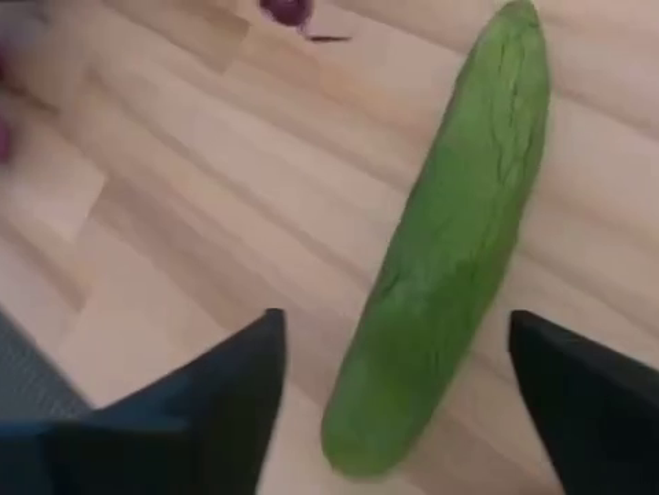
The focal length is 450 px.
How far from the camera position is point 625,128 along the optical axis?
0.481ft

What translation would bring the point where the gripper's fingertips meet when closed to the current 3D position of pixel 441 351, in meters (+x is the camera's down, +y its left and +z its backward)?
(0.009, -0.013, -0.014)

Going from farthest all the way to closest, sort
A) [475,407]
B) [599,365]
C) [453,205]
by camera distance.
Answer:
[475,407]
[453,205]
[599,365]

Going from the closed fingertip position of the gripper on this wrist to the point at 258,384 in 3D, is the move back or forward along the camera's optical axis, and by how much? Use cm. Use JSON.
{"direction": "back", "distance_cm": 2.5}

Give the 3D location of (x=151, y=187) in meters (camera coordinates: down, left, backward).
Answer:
(-0.029, 0.084, -0.219)

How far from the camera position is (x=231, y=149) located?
0.20 meters

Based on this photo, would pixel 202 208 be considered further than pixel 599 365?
Yes

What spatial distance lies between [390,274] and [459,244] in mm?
21

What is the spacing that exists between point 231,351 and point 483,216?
0.08m

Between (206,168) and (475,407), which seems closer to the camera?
(475,407)

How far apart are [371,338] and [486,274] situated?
0.04 metres

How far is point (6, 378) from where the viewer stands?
23.8cm

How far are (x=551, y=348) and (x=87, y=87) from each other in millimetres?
255

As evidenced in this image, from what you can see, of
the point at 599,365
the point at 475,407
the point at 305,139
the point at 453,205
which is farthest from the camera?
the point at 305,139

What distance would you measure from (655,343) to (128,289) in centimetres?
21.7

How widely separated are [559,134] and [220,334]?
0.515 ft

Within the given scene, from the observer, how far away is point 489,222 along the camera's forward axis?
0.393 feet

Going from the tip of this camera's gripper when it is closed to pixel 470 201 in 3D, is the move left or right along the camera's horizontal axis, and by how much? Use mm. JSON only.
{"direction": "right", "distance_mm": 20}

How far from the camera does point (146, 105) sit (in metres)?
0.23

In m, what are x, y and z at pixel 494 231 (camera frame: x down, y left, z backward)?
(-0.004, -0.046, -0.120)

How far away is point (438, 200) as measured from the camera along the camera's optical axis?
0.400 feet

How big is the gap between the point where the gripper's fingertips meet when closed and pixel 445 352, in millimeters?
23

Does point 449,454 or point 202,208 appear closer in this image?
point 449,454

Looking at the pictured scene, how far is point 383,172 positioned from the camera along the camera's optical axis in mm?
177

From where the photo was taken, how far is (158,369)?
20.5cm

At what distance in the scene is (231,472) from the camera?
0.07 m

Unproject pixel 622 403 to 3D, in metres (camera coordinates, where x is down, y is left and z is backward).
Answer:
(0.024, -0.045, -0.064)
